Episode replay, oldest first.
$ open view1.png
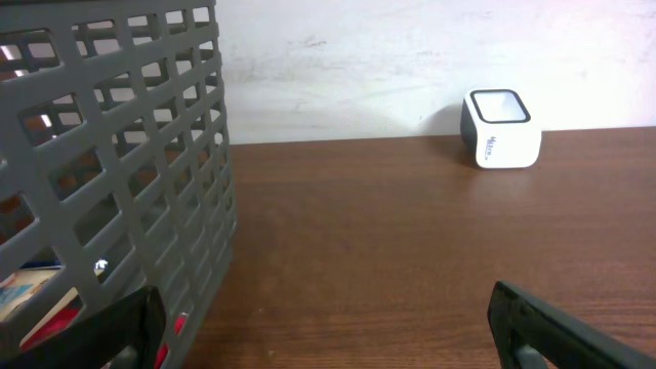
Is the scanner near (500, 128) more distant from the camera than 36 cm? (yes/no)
Yes
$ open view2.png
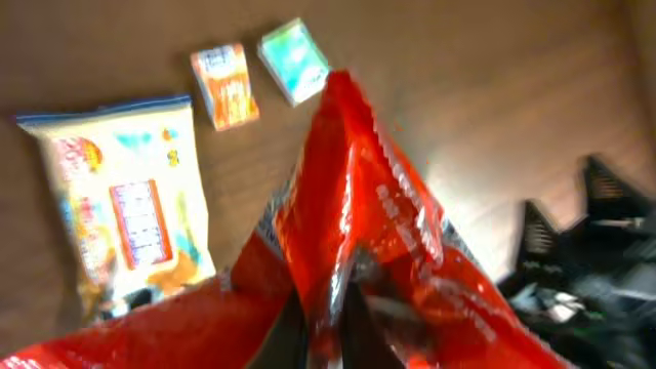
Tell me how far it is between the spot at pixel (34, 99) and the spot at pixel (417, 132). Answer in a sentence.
The spot at pixel (34, 99) and the spot at pixel (417, 132) are 45 cm apart.
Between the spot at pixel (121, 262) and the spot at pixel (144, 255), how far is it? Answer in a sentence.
A string stretched from the spot at pixel (144, 255) to the spot at pixel (121, 262) would measure 2 cm.
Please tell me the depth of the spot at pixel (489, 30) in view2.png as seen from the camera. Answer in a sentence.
Seen from the camera, the spot at pixel (489, 30) in view2.png lies at a depth of 54 cm.
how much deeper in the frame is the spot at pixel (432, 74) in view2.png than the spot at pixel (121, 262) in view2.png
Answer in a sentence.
The depth of the spot at pixel (432, 74) in view2.png exceeds that of the spot at pixel (121, 262) in view2.png by 18 cm.
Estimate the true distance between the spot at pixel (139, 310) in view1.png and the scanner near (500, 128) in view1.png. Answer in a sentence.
The distance separating the spot at pixel (139, 310) in view1.png and the scanner near (500, 128) in view1.png is roughly 50 cm.
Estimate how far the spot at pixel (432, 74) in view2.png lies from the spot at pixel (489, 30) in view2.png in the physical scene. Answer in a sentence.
The segment joining the spot at pixel (489, 30) in view2.png and the spot at pixel (432, 74) in view2.png has a length of 15 cm.
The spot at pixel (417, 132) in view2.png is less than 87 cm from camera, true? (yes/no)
Yes
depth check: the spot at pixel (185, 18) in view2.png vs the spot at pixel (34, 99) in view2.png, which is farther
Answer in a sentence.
In terms of distance to the camera, between the spot at pixel (185, 18) in view2.png and the spot at pixel (34, 99) in view2.png the larger belongs to the spot at pixel (185, 18) in view2.png.
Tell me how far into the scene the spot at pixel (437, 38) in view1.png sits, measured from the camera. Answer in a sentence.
From where the picture was taken, the spot at pixel (437, 38) in view1.png is about 54 cm away.
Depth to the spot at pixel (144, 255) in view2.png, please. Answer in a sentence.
Measured from the camera, the spot at pixel (144, 255) in view2.png is 32 cm away.
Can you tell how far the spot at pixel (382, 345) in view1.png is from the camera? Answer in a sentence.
As far as I can tell, the spot at pixel (382, 345) in view1.png is 27 cm from the camera.
